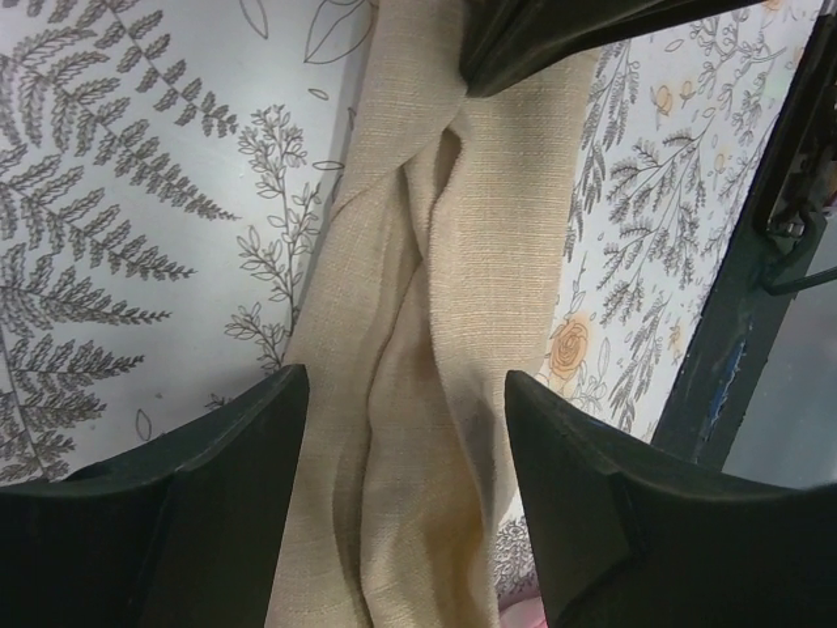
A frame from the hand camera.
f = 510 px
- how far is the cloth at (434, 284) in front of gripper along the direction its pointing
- 0.8 in
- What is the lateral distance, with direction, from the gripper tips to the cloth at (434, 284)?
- right by 0.4 in
